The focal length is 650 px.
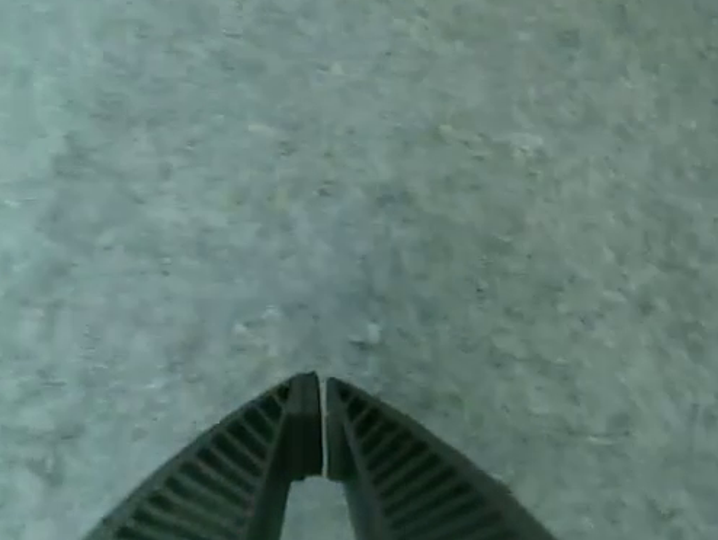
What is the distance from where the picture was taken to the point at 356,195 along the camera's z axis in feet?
1.042

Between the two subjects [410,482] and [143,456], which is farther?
[143,456]

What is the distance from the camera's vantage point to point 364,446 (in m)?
0.110

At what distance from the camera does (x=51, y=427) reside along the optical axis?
0.256 metres

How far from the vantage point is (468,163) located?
338 millimetres

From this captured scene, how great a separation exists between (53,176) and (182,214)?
56mm

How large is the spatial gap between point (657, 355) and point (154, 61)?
0.941 feet

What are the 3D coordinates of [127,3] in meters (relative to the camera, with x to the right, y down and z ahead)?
(-0.110, -0.126, 0.314)

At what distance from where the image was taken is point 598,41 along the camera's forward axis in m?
0.383

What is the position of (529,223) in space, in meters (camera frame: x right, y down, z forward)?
(0.088, -0.024, 0.338)

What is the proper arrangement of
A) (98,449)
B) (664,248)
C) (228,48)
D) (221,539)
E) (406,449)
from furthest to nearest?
(664,248) → (228,48) → (98,449) → (406,449) → (221,539)

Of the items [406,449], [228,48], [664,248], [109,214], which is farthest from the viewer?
[664,248]

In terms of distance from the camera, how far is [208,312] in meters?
0.284

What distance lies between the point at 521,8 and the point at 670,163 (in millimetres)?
122

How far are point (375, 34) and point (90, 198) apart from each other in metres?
0.166

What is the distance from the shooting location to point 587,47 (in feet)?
1.246

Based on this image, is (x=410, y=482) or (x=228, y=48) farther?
(x=228, y=48)

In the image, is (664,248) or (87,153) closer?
(87,153)

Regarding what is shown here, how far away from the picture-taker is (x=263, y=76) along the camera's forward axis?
322 mm

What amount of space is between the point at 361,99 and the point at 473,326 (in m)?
0.126

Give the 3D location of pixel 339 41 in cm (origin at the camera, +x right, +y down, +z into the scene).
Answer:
(-1.0, -11.6, 33.8)

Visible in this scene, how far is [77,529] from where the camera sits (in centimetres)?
24.9

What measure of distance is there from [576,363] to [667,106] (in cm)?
16.8
